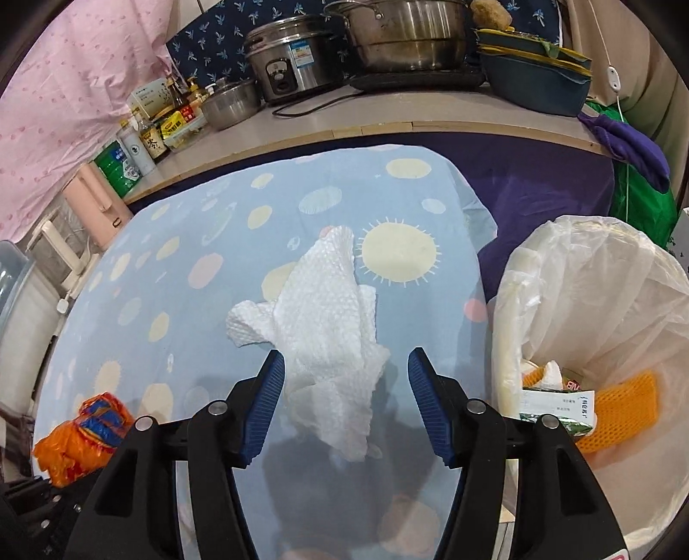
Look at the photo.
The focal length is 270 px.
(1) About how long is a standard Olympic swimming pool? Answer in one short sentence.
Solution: An Olympic swimming pool is 50 metres long.
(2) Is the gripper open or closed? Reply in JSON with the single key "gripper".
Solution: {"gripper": "open"}
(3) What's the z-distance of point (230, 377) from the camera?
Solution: 6.7 in
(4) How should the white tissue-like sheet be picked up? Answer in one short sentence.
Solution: Pinch a raised fold gently and lift it slowly so that it doesn't tear.
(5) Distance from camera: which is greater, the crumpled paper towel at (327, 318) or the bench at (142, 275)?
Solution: the bench
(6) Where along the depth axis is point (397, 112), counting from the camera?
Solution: 13.3 in
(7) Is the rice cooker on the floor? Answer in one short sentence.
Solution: No, it is on the counter at the back.
